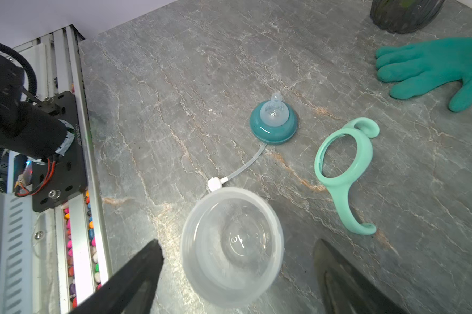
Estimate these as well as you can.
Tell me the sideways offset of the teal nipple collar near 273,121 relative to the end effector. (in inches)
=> 1.9 to the right
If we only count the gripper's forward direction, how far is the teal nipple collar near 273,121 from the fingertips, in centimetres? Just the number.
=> 17.3
